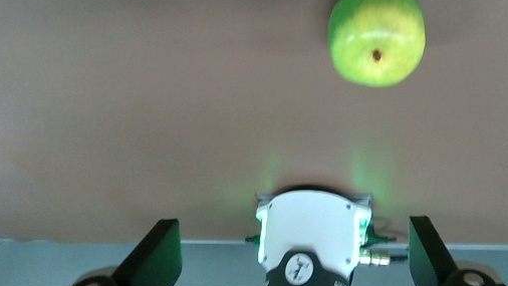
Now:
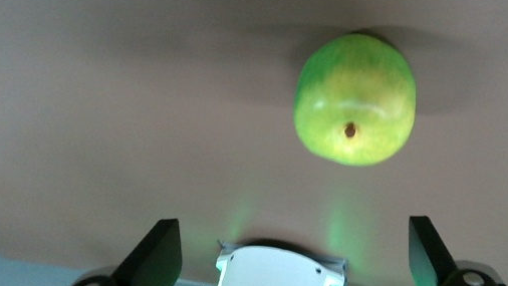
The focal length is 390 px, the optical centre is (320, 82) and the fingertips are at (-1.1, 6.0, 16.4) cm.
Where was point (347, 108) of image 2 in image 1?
[373, 37]
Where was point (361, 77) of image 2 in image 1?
[383, 10]
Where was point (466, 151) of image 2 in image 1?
[468, 74]
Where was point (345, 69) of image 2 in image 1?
[369, 6]
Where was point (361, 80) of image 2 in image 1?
[383, 13]
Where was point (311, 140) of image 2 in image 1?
[347, 67]
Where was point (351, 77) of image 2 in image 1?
[375, 11]
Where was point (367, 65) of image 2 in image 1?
[386, 1]
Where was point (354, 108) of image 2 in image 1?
[379, 37]
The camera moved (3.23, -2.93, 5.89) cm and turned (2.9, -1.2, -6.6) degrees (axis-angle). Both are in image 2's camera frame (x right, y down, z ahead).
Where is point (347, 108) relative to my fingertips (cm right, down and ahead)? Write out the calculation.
Same point in image 1: (373, 37)
Lens distortion: small
Corrected for the turn = (373, 37) rotated by (-2.9, 1.2, 6.6) degrees = (385, 64)
Disparity in y = 64 − 108 = -44 px
Pixels from centre = 64 − 82 = -18 px
Depth = (focal length × move down − pixels from centre × move ahead) / disparity = (390 × (-2.93) − (-18) × 5.89) / (-44) = (-1142.7 − (-106.02)) / (-44) = -1036.68 / (-44) = 23.6 cm
Right of the camera = (x − centre x) × depth / focal length = (347 − 320) × 23.6 / 390 = 1.6 cm
Down from the camera = (y − centre y) × depth / focal length = (108 − 82) × 23.6 / 390 = 1.6 cm
From the fingertips = (right, down, depth) − fingertips = (1.6, 1.6, 23.6) − (-1.1, 6.0, 16.4) = (2.7, -4.4, 7.2) cm
Between the fingers? no
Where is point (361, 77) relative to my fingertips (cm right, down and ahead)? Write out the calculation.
Same point in image 1: (383, 10)
Lens distortion: small
Corrected for the turn = (383, 10) rotated by (-2.9, 1.2, 6.6) degrees = (398, 38)
Disparity in y = 38 − 77 = -39 px
Pixels from centre = 38 − 82 = -44 px
Depth = (focal length × move down − pixels from centre × move ahead) / disparity = (390 × (-2.93) − (-44) × 5.89) / (-39) = (-1142.7 − (-259.16)) / (-39) = -883.54 / (-39) = 22.7 cm
Right of the camera = (x − centre x) × depth / focal length = (361 − 320) × 22.7 / 390 = 2.4 cm
Down from the camera = (y − centre y) × depth / focal length = (77 − 82) × 22.7 / 390 = -0.3 cm
From the fingertips = (right, down, depth) − fingertips = (2.4, -0.3, 22.7) − (-1.1, 6.0, 16.4) = (3.5, -6.3, 6.3) cm
Between the fingers? no
